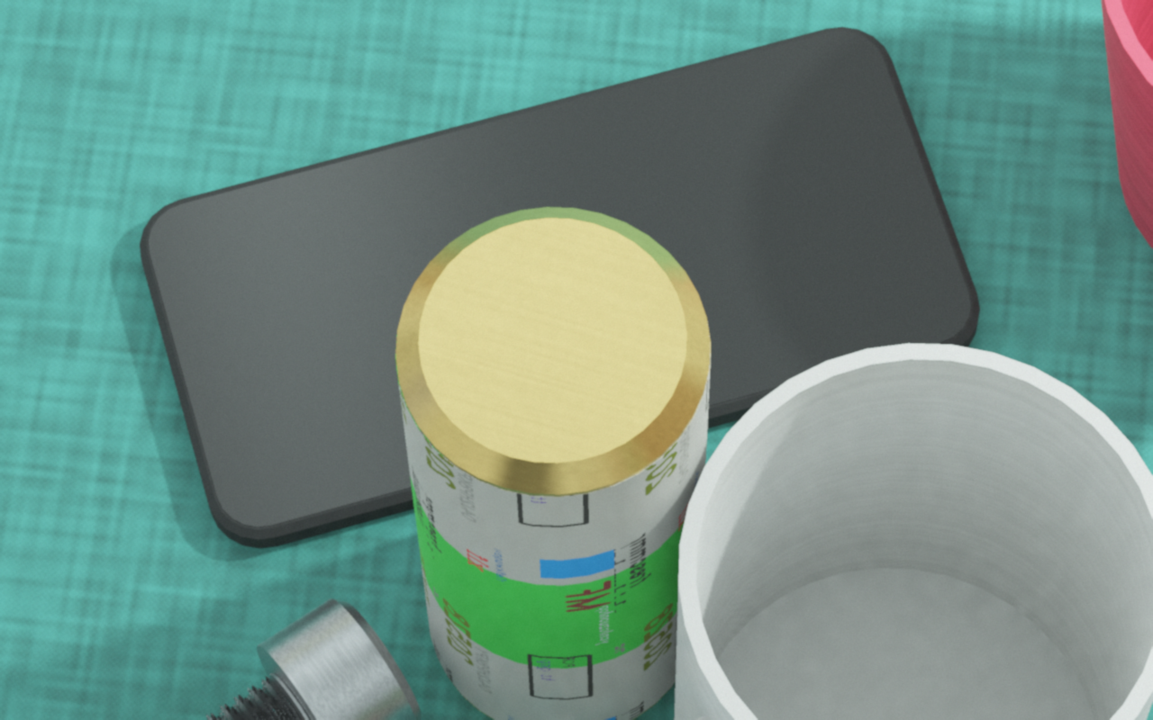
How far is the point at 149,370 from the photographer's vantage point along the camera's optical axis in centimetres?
84.3

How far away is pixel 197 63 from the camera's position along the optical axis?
2.858 ft

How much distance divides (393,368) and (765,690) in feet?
0.326

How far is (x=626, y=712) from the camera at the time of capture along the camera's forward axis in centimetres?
80.1

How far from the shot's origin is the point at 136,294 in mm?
850

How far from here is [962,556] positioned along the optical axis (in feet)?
2.648

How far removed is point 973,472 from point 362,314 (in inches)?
5.46

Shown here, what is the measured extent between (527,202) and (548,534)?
0.154 m

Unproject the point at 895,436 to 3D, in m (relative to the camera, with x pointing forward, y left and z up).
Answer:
(0.758, -0.058, -0.014)

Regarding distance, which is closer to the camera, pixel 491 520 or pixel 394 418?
pixel 491 520

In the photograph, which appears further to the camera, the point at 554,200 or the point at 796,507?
the point at 554,200

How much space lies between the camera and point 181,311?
83.9 cm

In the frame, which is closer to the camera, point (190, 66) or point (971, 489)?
point (971, 489)

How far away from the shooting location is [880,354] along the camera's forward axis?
0.727m

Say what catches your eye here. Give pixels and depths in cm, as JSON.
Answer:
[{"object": "phone", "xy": [672, 155], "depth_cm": 85.2}]

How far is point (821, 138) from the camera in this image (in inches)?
33.59

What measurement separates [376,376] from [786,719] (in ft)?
0.353

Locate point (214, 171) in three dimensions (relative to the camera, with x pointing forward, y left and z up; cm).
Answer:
(86.1, 7.5, 3.9)
